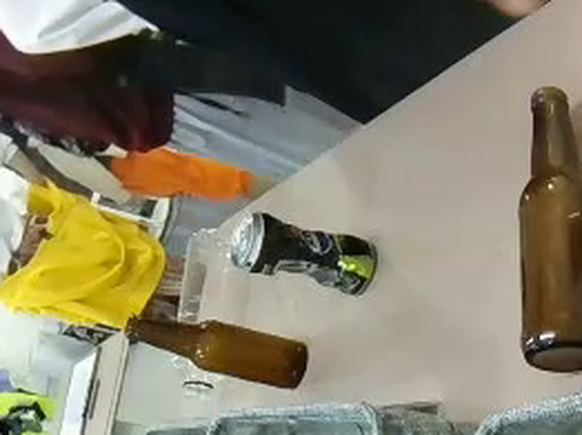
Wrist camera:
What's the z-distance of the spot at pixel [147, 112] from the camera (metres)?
2.178 m.
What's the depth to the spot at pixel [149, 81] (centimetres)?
217.4 cm.
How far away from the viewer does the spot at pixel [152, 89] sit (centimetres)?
217.3 cm.
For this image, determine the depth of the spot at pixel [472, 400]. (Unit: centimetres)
57.3 cm.
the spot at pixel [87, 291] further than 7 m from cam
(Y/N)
N.
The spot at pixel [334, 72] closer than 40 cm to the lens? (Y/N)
N.
